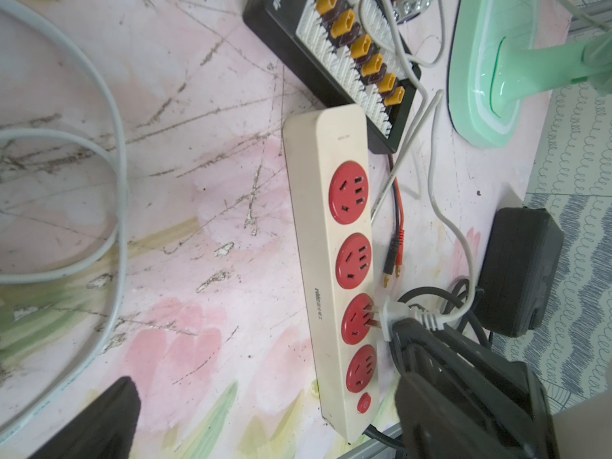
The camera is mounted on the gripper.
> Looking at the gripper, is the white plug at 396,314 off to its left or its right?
right
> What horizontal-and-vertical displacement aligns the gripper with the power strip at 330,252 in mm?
right: 40, up: 1
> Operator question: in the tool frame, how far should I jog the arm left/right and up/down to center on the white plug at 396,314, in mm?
right: 89, down: 43
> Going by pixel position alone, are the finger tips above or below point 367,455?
above
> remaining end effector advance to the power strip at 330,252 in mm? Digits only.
89
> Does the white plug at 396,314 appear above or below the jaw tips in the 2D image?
above
